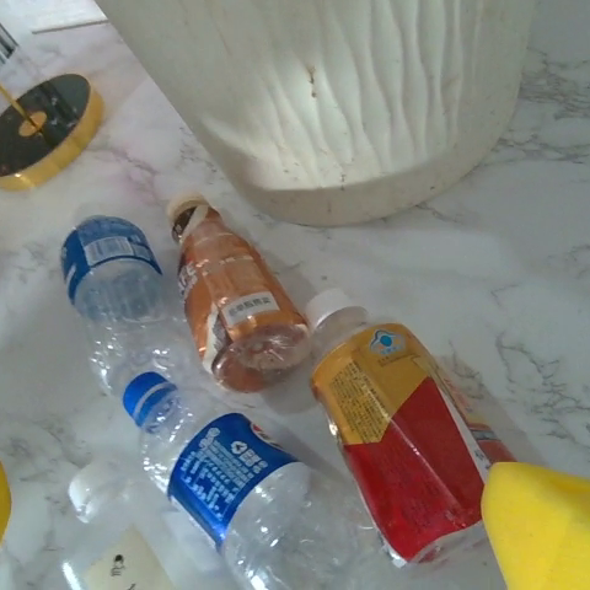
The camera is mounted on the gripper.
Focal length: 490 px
Q: Straight-line from the fingertips, is the white cap near (332,300) further than 36 centimetres away? (Y/N)
A: N
Q: Would 7.4 centimetres of travel straight ahead put the fingertips further forward than the brown-labelled bottle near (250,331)? (Y/N)
A: N
